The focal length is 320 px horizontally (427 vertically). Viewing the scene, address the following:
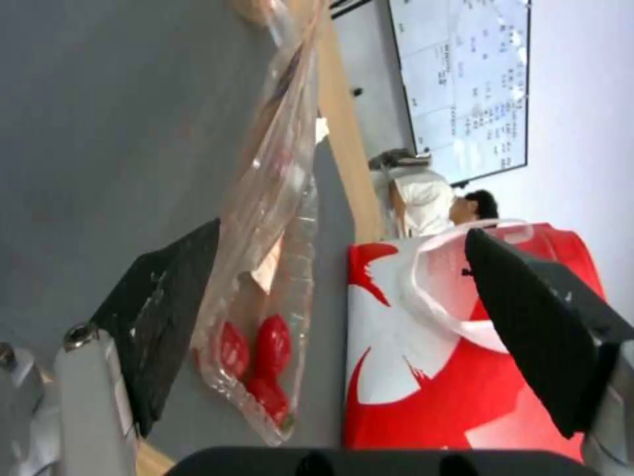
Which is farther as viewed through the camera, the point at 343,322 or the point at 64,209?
the point at 343,322

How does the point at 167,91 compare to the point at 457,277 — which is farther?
the point at 457,277

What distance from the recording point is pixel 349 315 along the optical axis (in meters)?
0.462

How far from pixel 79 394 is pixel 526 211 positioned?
12.444 feet

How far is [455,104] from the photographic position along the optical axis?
2.920 meters

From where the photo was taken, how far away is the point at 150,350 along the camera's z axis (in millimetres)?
77

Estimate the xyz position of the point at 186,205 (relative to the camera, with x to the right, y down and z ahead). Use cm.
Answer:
(-8.1, -1.5, 20.0)

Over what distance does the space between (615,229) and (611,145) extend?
2.474 feet

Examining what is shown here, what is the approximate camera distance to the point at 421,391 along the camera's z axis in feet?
1.131

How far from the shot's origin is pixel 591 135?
2708 millimetres

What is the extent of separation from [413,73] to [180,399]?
3073 millimetres

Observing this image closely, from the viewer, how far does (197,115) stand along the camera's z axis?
0.221 m

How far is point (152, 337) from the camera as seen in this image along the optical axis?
0.078 m

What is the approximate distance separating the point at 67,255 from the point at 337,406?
1.054 ft

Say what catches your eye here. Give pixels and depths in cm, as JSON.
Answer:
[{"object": "tray", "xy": [265, 277], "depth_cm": 25.7}]

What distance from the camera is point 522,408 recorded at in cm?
28.1

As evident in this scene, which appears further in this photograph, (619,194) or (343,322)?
(619,194)

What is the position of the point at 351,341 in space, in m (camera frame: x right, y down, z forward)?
(0.048, 0.105, 0.436)
